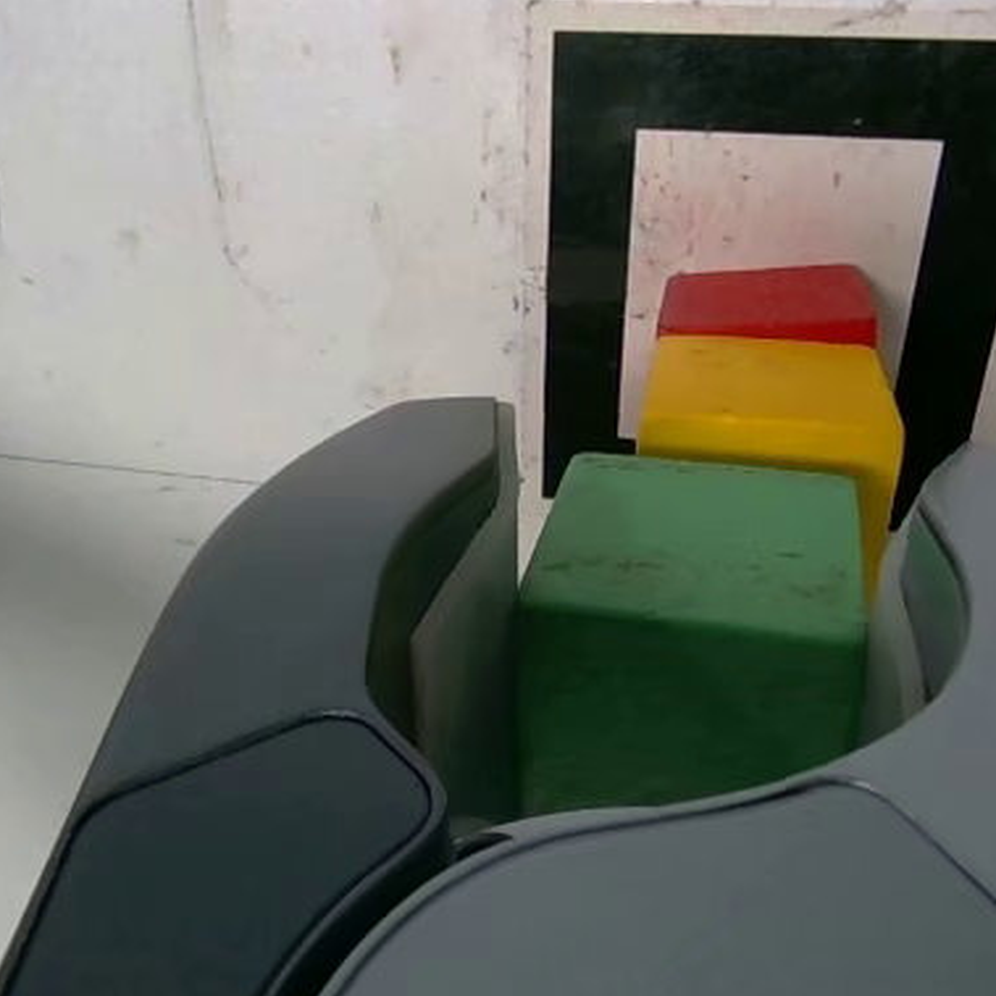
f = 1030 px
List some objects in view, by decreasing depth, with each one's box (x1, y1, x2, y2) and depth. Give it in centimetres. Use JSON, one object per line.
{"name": "red block", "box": [657, 265, 878, 350], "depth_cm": 19.6}
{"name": "yellow block", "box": [636, 336, 904, 594], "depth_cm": 15.5}

